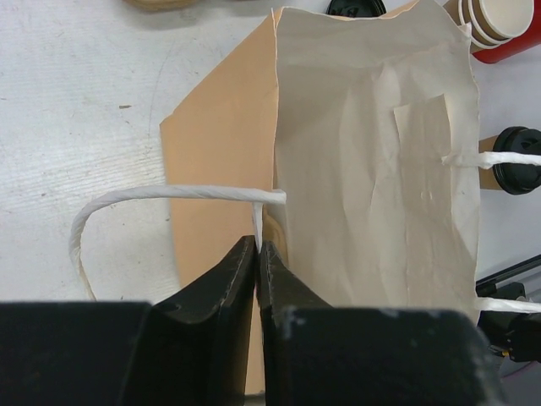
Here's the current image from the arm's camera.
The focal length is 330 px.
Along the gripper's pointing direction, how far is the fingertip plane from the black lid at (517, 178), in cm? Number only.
21.5
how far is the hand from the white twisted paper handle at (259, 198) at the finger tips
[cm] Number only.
3.1
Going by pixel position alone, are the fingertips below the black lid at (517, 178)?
yes
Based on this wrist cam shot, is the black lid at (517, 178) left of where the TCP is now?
no
